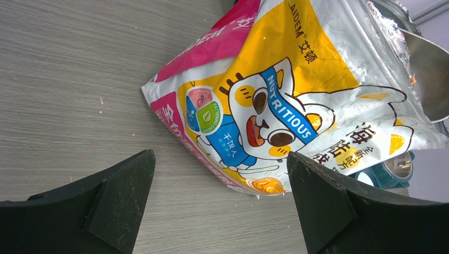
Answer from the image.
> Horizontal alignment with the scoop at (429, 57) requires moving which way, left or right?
Should be right.
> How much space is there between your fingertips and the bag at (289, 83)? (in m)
The bag at (289, 83) is 0.084 m away.
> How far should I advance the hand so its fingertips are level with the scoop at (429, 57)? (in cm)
Still 12.1 cm.
